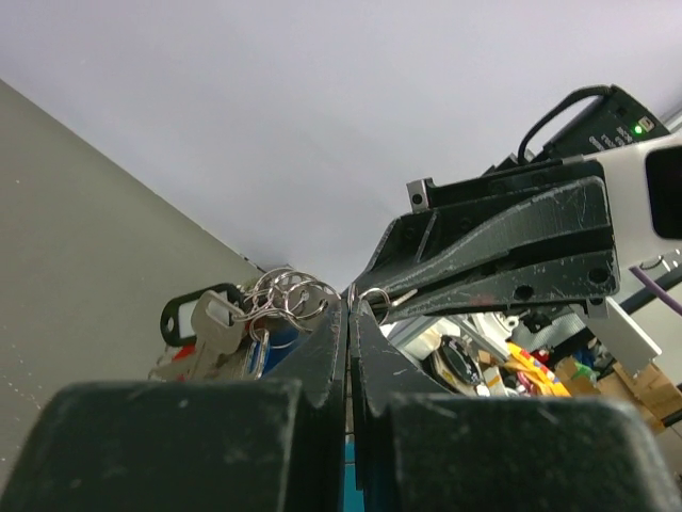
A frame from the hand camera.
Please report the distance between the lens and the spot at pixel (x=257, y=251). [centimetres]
81.4 centimetres
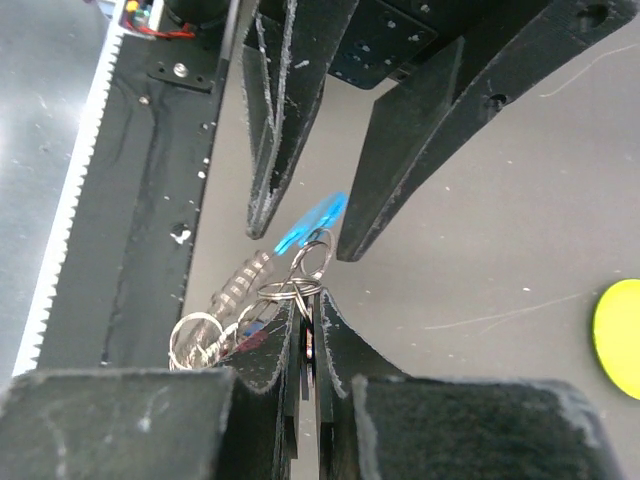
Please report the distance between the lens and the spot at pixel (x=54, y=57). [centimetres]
40.5 centimetres
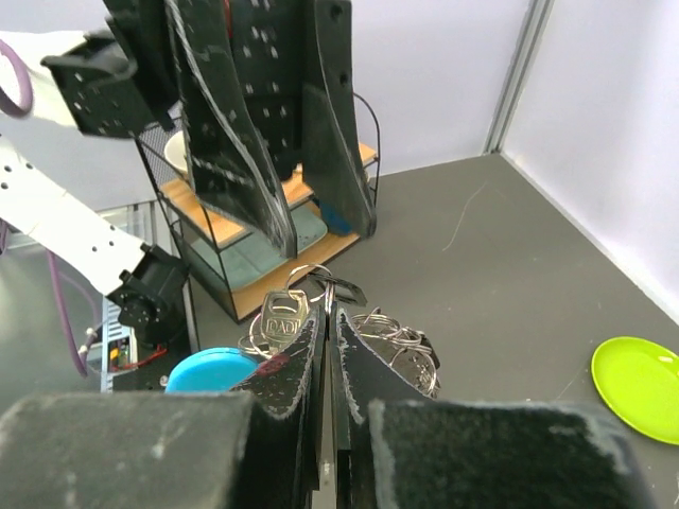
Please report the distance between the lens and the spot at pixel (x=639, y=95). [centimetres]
65.4 centimetres
